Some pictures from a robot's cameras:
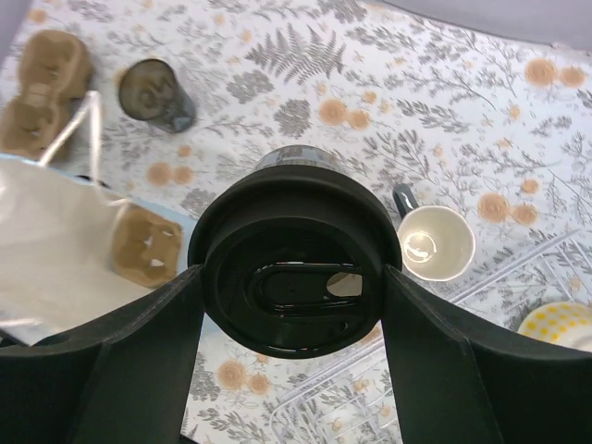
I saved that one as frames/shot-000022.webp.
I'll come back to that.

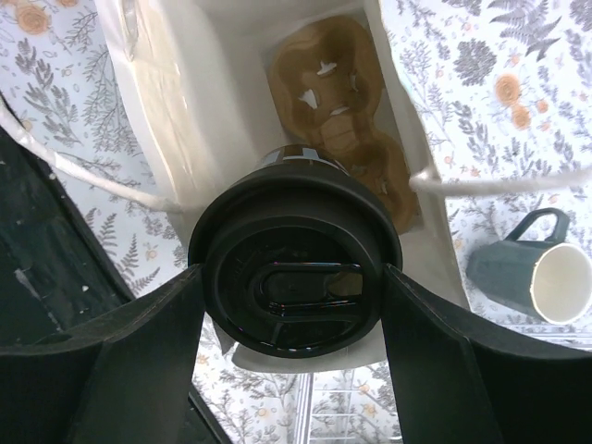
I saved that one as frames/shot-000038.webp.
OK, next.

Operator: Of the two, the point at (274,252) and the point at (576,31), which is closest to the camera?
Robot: The point at (274,252)
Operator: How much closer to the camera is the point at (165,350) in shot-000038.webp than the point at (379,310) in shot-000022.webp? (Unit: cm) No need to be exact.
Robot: 4cm
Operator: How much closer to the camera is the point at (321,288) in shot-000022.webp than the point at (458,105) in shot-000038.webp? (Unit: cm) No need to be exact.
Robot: 32cm
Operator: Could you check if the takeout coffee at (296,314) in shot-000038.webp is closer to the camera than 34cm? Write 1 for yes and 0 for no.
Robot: 1
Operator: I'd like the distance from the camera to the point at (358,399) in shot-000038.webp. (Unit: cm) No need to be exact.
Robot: Roughly 44cm
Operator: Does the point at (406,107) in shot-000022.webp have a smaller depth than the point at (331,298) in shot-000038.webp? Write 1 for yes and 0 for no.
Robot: 0
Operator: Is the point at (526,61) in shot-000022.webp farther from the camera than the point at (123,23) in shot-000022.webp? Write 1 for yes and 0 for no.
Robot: 0
